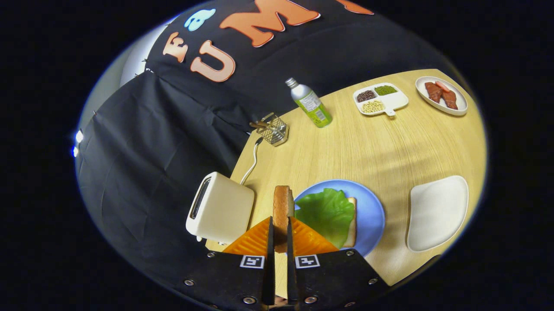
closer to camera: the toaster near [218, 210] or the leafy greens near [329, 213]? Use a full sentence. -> Between the leafy greens near [329, 213] and the toaster near [218, 210], the nearer to the camera turns out to be the leafy greens.
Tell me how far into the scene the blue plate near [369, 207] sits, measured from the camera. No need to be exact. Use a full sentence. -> The blue plate near [369, 207] appears at a camera distance of 186 mm.
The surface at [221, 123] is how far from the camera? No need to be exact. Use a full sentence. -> Relative to the camera, the surface at [221, 123] sits at a depth of 1019 mm.
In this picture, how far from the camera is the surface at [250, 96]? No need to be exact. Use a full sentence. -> The estimated depth of the surface at [250, 96] from the camera is 798 mm.
